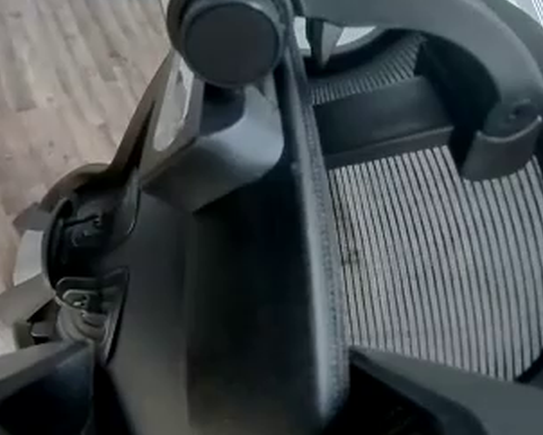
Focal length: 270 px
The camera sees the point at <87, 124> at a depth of 0.973 m.
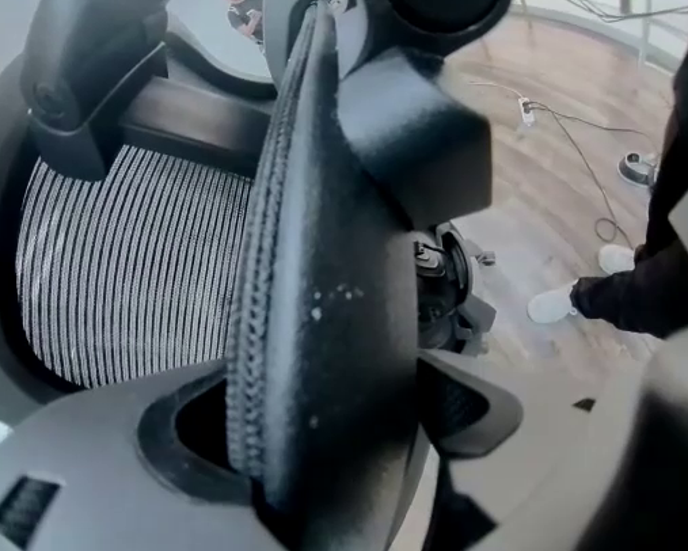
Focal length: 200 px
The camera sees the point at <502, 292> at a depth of 0.766 m.
